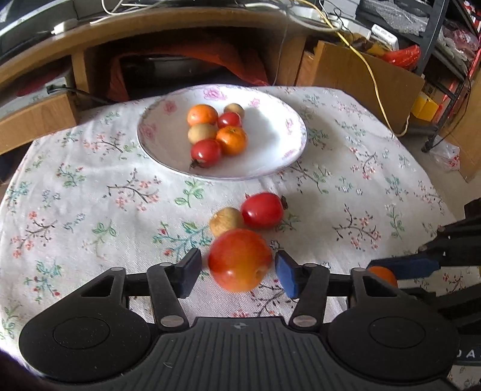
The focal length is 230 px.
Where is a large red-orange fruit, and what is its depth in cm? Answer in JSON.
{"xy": [240, 260], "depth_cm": 12.5}
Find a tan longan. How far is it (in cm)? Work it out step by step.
Pixel: (225, 220)
Opposite edges: (209, 227), (241, 214)
Span in the image = √((241 - 209)² + (227 - 214)²) = 35 px
Real span ≈ 2.7 cm
Distance from the camera = focal length × real span / span in the image = 230 × 2.7 / 35 = 17.7 cm
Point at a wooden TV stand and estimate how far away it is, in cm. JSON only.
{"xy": [152, 35], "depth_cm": 31.9}
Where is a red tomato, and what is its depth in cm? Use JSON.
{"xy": [261, 210], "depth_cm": 17.6}
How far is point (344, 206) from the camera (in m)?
0.217
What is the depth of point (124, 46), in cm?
29.7
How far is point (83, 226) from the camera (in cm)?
16.4
